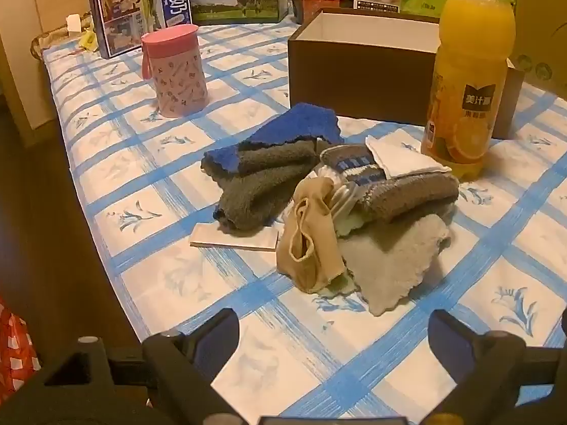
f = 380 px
[request] If the items were numbered upward starting from the bottom of the picture, which of the pink canister or the striped knitted sock near (395, 186) gets the larger number?
[reply] the pink canister
[request] Hooking the pink canister and towing it leftward across the picture would take it which way, away from the centre or toward the centre?
[reply] away from the centre
[request] Swiping on a touchscreen showing this image from the striped knitted sock near (395, 186) straight over to the beige stocking, would the swipe go right or left?
[reply] left
[request] A tight bounding box around the beige stocking must grow to also include the orange juice bottle near (471, 74). Which side edge has to be pushed outward, the left or right one?
[reply] right
[request] Using clock directions with 12 straight ahead, is the striped knitted sock near (395, 186) nearer 9 o'clock or 3 o'clock for someone behind the camera facing the same way?
[reply] 3 o'clock
